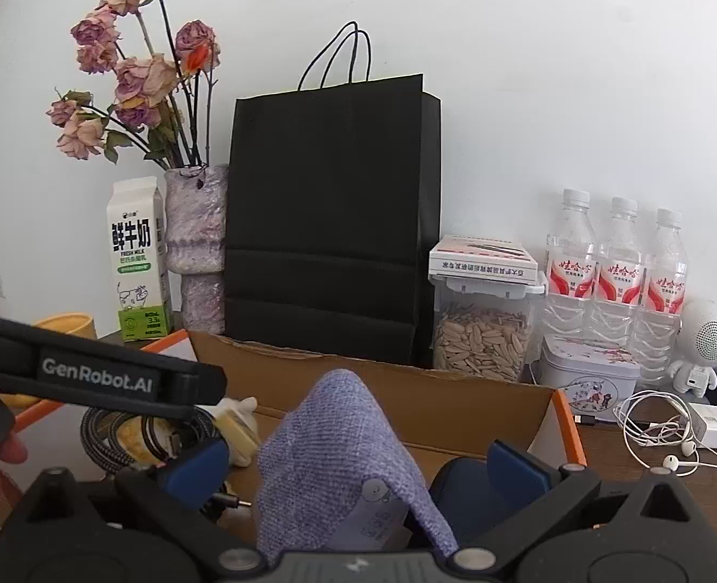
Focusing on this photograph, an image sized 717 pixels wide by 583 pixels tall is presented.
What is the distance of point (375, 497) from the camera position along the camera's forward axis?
0.360ft

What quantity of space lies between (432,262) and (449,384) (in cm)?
11.5

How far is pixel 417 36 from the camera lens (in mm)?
454

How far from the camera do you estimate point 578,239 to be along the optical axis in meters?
0.408

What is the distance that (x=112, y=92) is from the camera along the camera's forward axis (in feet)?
2.184

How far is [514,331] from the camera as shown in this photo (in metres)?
0.377

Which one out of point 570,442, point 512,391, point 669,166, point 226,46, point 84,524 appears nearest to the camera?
point 84,524

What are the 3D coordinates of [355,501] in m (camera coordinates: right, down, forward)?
(-0.001, 0.063, 0.110)

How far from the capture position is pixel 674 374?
37.9 cm

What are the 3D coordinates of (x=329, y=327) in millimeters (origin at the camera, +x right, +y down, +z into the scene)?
(-32, 41, 455)

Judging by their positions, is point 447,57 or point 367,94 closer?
point 367,94

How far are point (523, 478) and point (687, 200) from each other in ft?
1.592

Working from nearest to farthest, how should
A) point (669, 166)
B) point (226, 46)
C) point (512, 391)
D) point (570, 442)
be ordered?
point (570, 442)
point (512, 391)
point (669, 166)
point (226, 46)

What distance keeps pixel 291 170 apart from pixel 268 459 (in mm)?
345

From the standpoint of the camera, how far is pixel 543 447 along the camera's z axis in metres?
0.237

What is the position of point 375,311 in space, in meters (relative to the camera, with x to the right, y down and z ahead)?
(0.018, 0.022, 0.431)

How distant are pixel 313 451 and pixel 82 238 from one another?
933 mm

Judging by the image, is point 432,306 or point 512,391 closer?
point 512,391

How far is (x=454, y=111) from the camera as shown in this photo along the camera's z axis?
0.460 m

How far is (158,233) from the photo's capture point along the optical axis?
51.0cm

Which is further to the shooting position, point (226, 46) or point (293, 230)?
point (226, 46)

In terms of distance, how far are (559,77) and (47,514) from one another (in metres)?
0.566

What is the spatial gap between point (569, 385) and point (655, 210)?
0.256m
